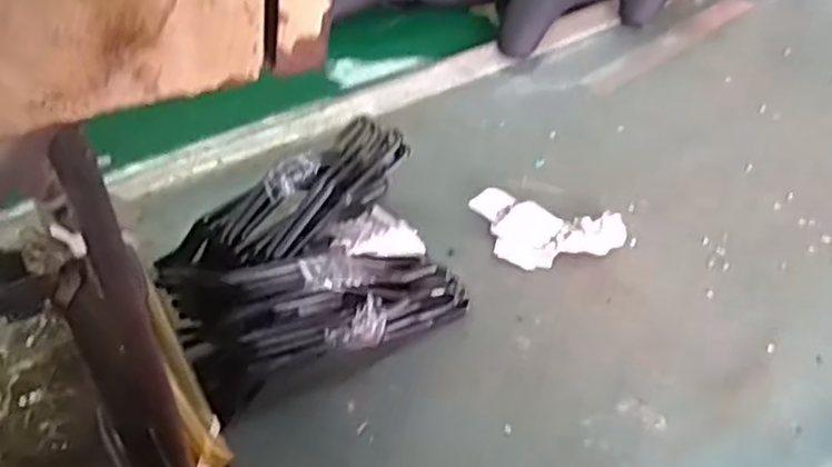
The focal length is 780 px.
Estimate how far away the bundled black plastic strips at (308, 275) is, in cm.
59.8
